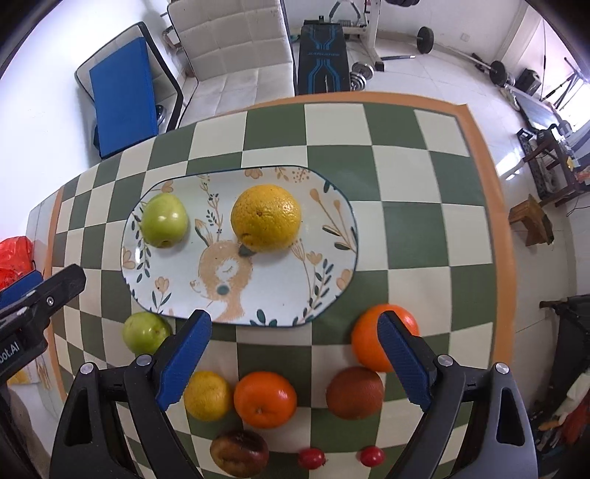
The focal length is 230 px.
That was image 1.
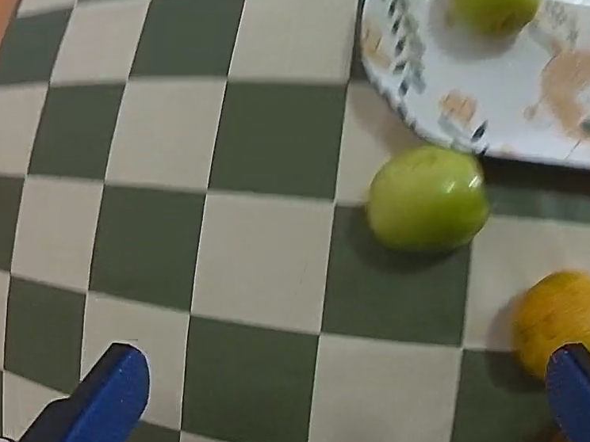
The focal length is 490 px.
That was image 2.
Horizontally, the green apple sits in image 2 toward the right.
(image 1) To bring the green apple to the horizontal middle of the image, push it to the right.
